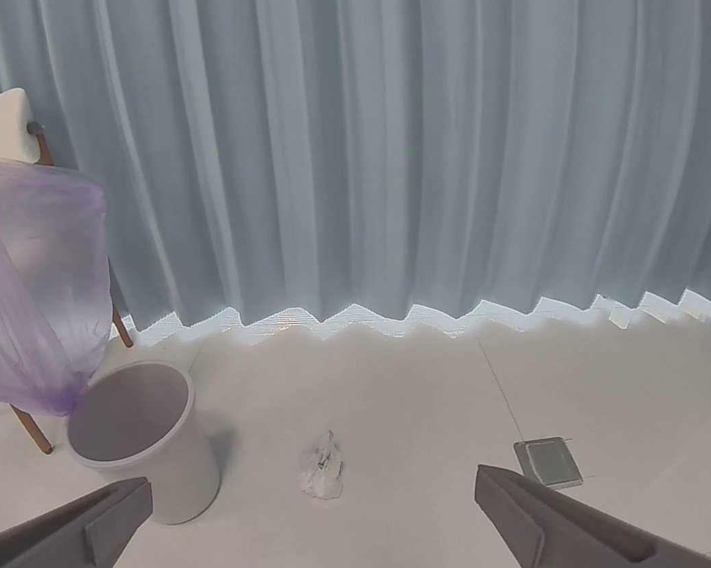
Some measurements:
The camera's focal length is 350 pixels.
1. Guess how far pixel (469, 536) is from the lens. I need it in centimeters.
About 50.2 centimeters.
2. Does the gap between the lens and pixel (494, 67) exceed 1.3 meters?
No.
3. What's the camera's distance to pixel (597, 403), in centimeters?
Its depth is about 76.0 centimeters.
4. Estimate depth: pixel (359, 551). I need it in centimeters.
The depth is 47.6 centimeters.
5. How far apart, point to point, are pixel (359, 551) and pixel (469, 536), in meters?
Somewhere around 0.189 meters.
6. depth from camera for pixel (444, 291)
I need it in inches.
40.0 inches from the camera.
